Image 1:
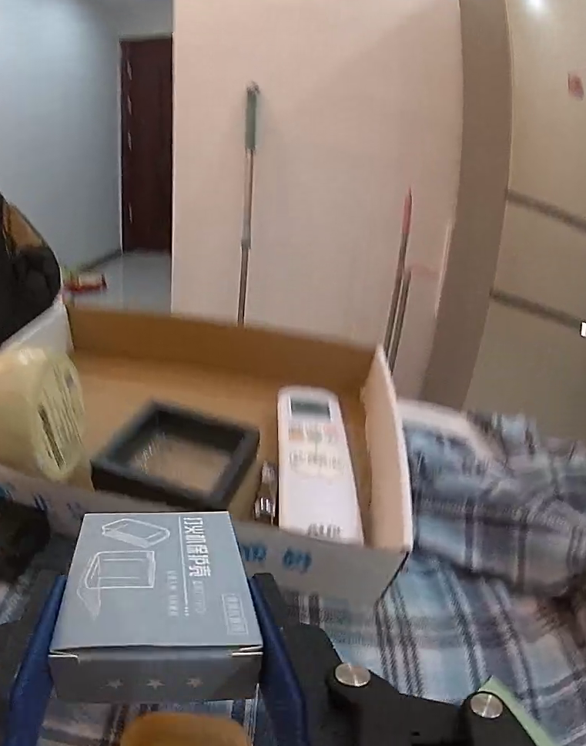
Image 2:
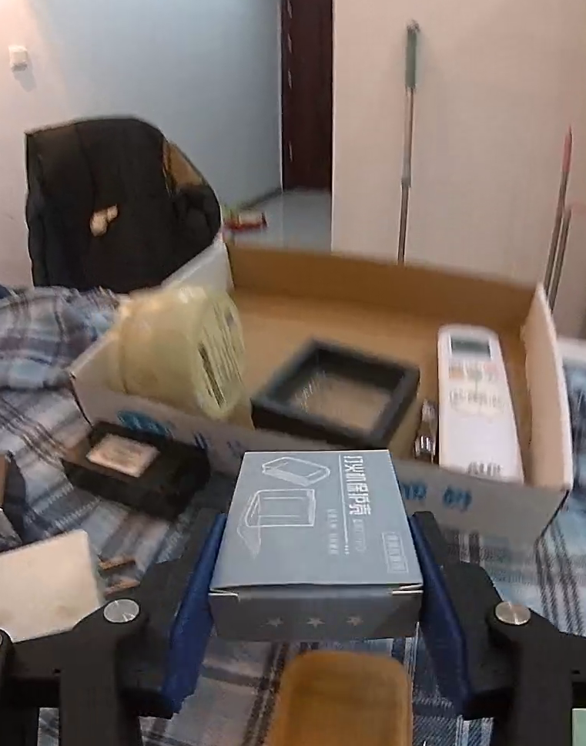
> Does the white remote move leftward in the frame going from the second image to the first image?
yes
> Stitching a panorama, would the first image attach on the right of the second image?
yes
